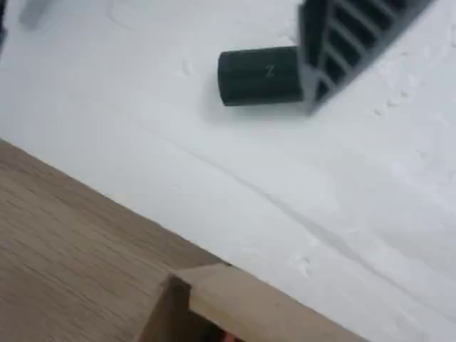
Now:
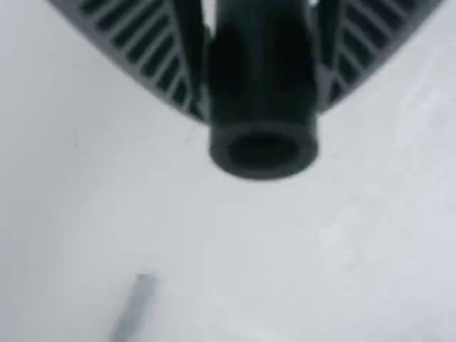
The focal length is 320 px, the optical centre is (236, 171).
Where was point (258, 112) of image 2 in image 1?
moved
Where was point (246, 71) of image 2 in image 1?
moved
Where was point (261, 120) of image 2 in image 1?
moved
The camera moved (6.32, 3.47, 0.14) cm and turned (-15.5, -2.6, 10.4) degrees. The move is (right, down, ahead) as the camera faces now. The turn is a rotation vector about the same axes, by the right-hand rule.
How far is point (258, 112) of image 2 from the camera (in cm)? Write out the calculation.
Match in image 1: it moved, so can't triangulate
Depth by eye ≈ 6.5 cm
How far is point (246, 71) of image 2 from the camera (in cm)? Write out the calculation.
Match in image 1: it moved, so can't triangulate
Depth by eye ≈ 6.8 cm
